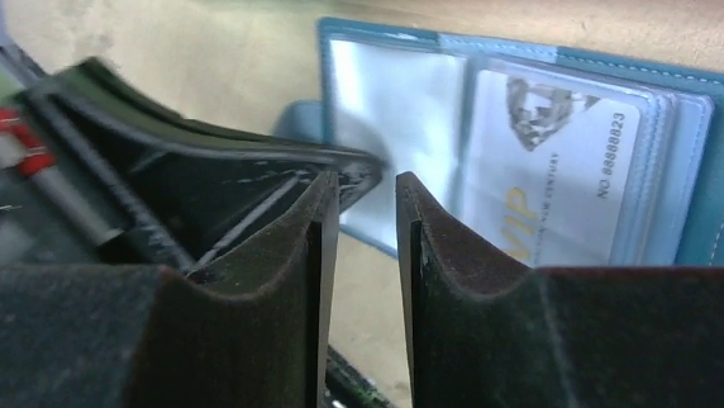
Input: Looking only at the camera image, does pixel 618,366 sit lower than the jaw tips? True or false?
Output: True.
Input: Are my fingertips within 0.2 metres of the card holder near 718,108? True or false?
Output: True.
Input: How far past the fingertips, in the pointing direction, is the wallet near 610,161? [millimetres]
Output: Estimated 10 millimetres.
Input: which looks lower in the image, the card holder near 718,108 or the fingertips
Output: In the image, the fingertips appear lower than the card holder near 718,108.
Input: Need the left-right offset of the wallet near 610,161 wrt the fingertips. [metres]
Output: About 0.078 metres right.
